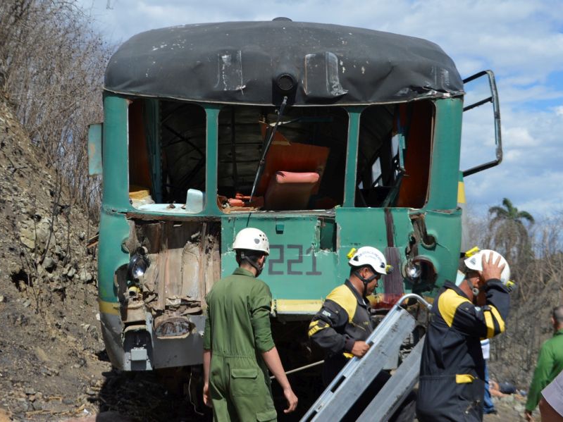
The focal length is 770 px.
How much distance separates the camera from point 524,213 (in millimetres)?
31435

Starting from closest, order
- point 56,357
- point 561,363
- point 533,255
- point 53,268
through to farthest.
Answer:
point 561,363 < point 56,357 < point 53,268 < point 533,255

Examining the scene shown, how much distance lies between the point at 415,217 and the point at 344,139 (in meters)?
1.53

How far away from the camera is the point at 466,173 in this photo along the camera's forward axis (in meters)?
7.29

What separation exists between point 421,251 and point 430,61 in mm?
1684

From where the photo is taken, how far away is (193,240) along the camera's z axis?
21.3 feet

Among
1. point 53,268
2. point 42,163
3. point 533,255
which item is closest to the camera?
point 53,268

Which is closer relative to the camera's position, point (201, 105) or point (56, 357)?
point (201, 105)

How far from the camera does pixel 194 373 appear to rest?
641 cm

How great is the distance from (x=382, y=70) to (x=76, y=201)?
8.01 m

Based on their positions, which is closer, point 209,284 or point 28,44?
point 209,284

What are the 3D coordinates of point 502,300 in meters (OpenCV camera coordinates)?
(1.28, 0.52, 4.46)

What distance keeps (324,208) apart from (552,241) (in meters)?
12.4

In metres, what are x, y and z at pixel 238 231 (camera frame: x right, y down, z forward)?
(-0.36, 0.17, 6.44)

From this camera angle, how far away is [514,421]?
783 centimetres

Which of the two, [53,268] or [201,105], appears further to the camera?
[53,268]

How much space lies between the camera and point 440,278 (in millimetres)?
6465

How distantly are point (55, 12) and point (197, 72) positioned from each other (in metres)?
9.63

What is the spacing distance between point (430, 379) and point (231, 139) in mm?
4235

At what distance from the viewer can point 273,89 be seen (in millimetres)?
6476

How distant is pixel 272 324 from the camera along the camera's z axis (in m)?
6.62

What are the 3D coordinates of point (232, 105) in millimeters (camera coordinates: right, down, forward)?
(-413, -897, 6502)

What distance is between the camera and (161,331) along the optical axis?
5955mm
